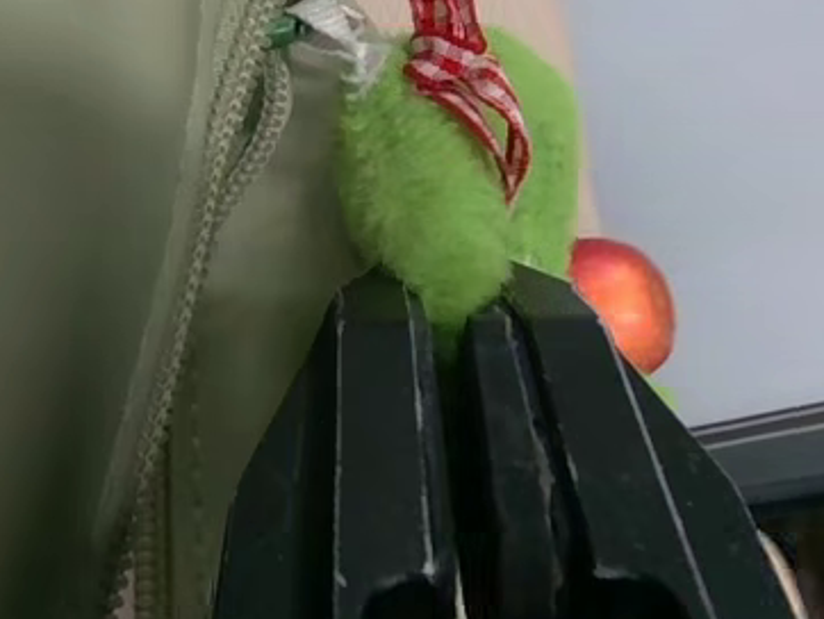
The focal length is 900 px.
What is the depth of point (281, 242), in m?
0.103
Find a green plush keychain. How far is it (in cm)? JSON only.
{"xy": [429, 171], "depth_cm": 9.1}
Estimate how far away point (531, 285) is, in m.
0.085
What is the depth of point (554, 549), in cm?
6.1
